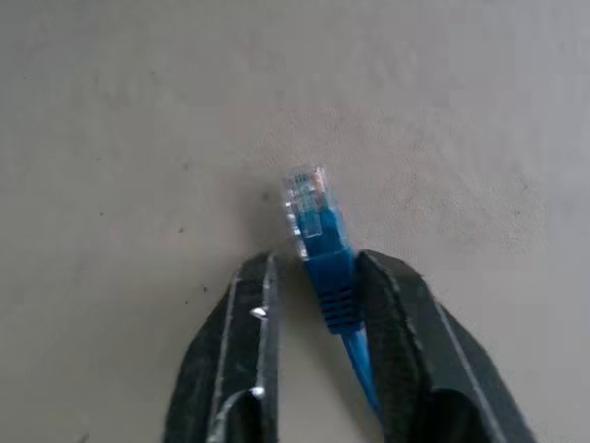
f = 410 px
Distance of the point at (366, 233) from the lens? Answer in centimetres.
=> 10.9
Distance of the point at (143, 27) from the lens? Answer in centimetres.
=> 10.2
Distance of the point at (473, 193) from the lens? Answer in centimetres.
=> 11.0
